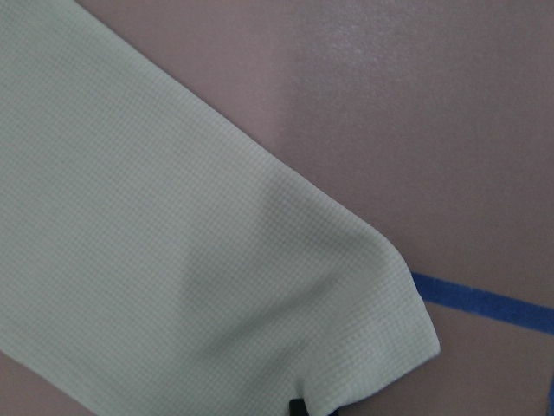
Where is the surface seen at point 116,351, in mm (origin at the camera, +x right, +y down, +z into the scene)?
(-67, 60, 167)

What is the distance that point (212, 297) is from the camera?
165 mm

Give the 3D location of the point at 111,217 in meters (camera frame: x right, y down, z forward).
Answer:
(-0.071, 0.005, 0.169)

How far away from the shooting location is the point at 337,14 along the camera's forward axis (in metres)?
0.168

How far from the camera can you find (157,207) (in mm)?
168

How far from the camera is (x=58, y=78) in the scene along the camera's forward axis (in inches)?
6.84

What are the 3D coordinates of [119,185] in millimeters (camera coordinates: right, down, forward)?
(-67, -9, 170)

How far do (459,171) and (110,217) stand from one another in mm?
146

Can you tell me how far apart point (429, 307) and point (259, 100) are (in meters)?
0.110

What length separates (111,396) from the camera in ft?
0.546

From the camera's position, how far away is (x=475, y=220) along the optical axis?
162 mm

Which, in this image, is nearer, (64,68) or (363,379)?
(363,379)

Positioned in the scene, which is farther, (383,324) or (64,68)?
(64,68)

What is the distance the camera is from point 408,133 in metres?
0.165

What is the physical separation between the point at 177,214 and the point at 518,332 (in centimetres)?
14.6

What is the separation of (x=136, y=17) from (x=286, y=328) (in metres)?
0.146

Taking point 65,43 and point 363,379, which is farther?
point 65,43

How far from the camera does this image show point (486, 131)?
6.43 inches

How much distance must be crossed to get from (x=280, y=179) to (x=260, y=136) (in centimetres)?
2.1

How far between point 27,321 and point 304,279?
0.393 feet

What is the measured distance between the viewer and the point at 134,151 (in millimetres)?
170
